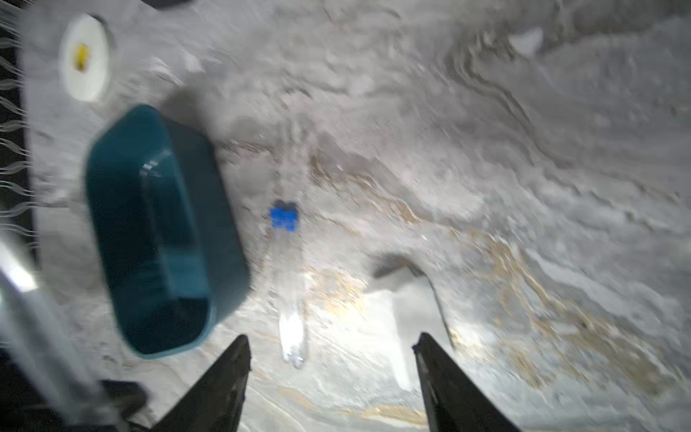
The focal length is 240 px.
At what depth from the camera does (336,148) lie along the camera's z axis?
24.9 cm

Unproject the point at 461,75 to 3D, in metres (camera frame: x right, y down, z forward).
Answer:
(0.108, -0.108, 0.206)

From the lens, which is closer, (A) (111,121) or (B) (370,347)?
(B) (370,347)

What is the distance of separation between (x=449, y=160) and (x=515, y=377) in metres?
0.175

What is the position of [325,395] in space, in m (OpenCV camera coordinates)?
(-0.010, 0.186, 0.262)

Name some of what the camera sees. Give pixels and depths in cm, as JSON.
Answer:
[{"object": "tray", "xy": [223, 239], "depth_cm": 26.6}]

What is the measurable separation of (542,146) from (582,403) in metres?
0.183

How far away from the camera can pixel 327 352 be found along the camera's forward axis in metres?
0.259

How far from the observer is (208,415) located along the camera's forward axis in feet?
0.217

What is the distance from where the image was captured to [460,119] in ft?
0.679

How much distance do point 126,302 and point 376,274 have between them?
305 mm

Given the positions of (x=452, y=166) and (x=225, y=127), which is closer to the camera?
(x=452, y=166)

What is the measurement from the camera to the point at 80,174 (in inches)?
16.96

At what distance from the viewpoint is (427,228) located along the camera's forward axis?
219mm

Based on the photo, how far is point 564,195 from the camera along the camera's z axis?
18.2 cm

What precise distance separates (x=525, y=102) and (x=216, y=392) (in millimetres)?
255

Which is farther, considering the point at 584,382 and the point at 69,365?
the point at 584,382

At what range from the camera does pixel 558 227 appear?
0.184m
